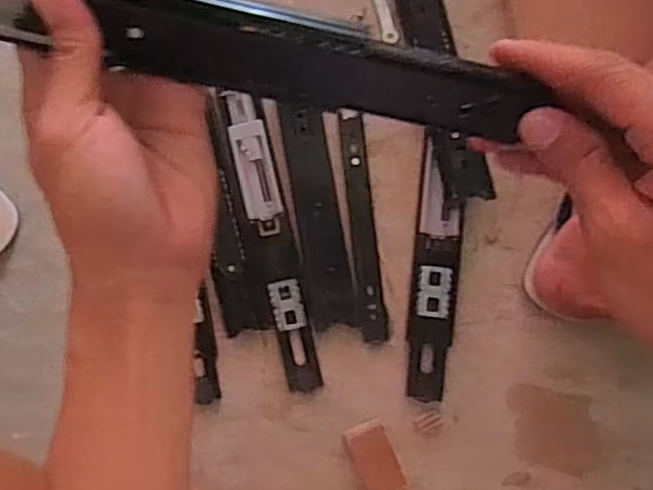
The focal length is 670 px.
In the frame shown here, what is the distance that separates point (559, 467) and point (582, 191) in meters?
0.49

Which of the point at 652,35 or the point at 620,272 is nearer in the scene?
the point at 620,272

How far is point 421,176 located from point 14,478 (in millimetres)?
485

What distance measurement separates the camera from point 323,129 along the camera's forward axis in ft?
2.23

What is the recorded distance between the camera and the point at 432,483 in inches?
26.91

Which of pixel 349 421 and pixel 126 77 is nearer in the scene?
pixel 126 77

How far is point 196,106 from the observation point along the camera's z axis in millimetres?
293

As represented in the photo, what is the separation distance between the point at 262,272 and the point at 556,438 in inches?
12.72

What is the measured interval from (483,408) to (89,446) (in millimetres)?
490

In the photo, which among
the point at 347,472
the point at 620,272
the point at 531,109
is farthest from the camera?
the point at 347,472

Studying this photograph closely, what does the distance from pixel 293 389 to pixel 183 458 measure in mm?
384

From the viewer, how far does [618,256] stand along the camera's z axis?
26.7 centimetres

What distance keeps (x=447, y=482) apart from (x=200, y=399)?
25.3 centimetres

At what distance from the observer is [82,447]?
27.3 centimetres

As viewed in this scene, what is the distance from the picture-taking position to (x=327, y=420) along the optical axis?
0.68 metres

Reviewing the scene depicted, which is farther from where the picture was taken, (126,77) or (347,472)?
(347,472)

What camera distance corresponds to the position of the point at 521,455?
695 mm

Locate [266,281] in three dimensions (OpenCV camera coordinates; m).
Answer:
(-0.064, 0.036, 0.674)

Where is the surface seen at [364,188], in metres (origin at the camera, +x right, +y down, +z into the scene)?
(0.034, -0.058, 0.685)

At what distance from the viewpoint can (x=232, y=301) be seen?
670mm

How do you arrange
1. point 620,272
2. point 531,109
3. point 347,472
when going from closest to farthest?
point 620,272 < point 531,109 < point 347,472

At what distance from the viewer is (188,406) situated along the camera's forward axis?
30.3 cm

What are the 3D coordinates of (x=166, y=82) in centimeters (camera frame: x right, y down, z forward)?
(-7.3, -7.3, 29.1)
